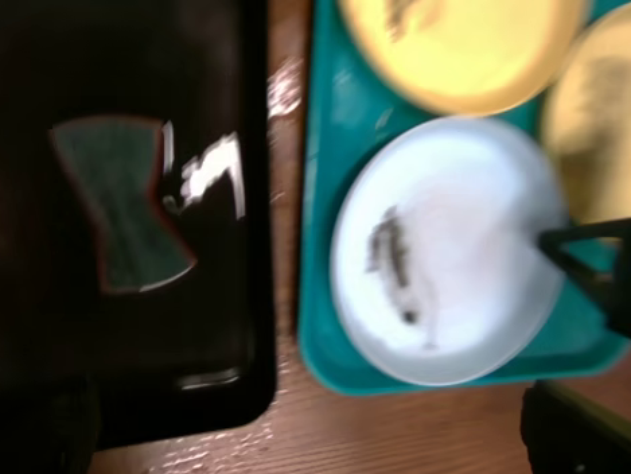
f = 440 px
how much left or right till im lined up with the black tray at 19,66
left 15.2 cm
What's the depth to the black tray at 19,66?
about 22.6 cm
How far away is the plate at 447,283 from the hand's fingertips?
about 24.9 cm
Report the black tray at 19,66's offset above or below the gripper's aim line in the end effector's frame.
up 5.6 cm
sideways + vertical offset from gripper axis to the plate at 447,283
right 10.0 cm, down 9.6 cm
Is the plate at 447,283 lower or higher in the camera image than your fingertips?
higher
